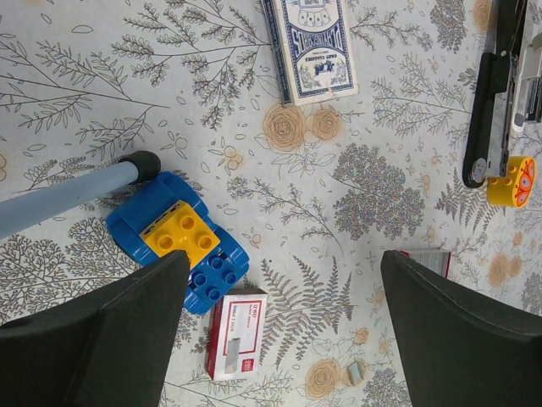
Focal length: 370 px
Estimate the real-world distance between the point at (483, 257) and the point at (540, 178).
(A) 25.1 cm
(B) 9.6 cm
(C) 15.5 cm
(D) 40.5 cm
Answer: (C)
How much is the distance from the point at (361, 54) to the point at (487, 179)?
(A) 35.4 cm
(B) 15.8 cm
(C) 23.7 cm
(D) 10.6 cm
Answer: (C)
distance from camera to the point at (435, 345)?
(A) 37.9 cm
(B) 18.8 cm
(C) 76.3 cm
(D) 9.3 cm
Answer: (D)
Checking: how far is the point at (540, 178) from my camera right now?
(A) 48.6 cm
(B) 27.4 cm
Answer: (A)
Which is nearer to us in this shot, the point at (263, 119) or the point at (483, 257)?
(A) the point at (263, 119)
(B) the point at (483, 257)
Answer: (A)
